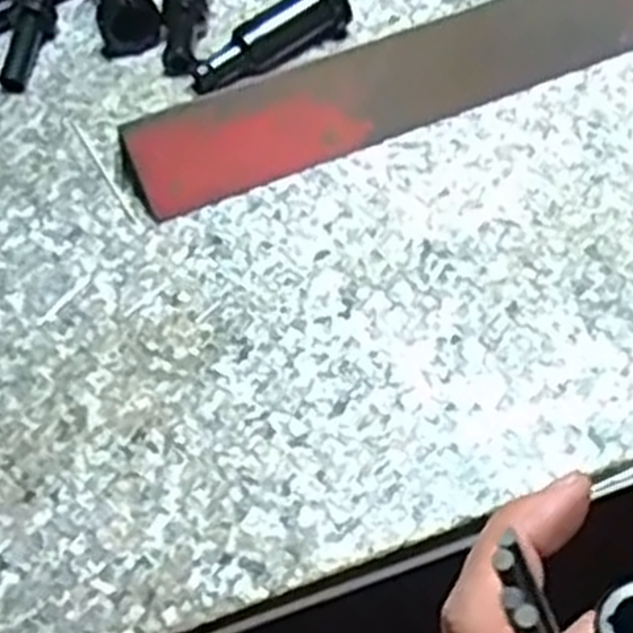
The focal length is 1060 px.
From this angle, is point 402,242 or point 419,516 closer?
point 419,516

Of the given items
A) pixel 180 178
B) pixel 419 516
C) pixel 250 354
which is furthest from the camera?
pixel 180 178

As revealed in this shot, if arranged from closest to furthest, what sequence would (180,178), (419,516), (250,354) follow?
(419,516) < (250,354) < (180,178)

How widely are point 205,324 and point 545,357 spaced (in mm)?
115

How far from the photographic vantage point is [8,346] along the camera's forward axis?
14.52 inches

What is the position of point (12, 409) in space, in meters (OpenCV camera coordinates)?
(-0.099, 0.031, 0.354)

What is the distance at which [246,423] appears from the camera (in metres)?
0.34

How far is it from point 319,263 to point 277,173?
4.3 cm

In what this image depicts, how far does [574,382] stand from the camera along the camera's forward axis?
13.17 inches

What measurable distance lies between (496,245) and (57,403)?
158 mm

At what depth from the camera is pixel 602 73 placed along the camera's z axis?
0.41 meters

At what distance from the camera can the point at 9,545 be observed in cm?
32.7

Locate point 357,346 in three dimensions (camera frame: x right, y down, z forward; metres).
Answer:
(0.014, 0.010, 0.352)

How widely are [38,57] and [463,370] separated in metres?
0.23

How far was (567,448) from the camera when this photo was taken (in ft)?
1.06

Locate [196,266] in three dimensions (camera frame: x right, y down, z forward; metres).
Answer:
(-0.042, -0.017, 0.379)

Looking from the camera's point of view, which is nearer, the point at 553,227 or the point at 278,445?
the point at 278,445

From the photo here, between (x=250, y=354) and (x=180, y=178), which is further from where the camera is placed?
(x=180, y=178)

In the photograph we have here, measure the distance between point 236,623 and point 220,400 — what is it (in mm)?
75

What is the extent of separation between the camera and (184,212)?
0.40m

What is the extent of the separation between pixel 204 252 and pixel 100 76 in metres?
0.10

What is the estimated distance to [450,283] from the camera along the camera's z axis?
0.36 m

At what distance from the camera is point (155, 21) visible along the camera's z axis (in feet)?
1.43
